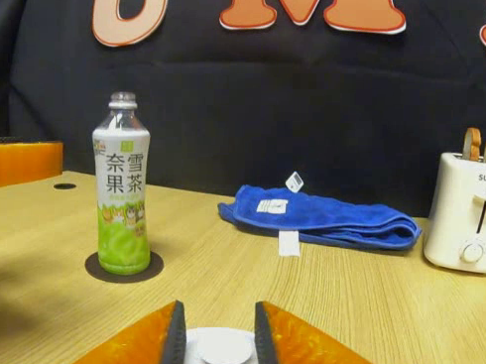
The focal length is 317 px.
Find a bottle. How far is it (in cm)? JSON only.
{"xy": [121, 199], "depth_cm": 30.3}
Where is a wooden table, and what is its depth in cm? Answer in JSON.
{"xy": [422, 338], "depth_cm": 19.7}
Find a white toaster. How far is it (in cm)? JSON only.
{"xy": [476, 220], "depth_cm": 28.2}
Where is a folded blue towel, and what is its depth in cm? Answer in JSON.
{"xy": [322, 217], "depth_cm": 46.8}
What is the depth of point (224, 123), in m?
0.643
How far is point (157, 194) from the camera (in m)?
0.672
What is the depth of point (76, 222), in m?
0.470
